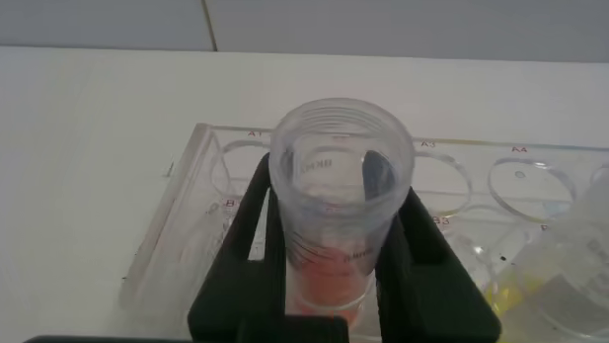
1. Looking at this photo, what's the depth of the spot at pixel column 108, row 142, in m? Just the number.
0.246
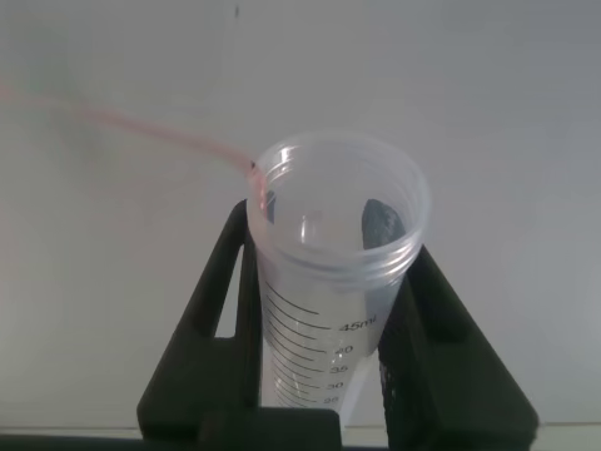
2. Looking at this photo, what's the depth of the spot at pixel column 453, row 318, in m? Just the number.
0.083
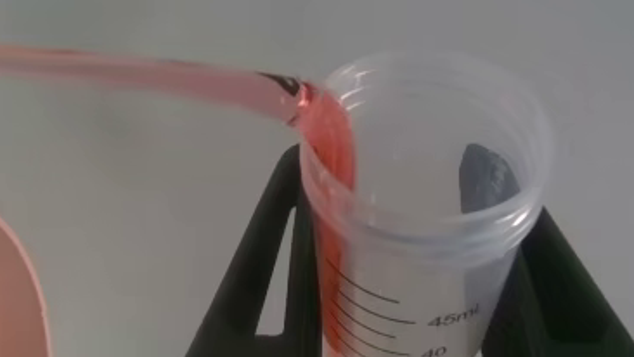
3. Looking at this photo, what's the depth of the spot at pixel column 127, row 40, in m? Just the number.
0.258
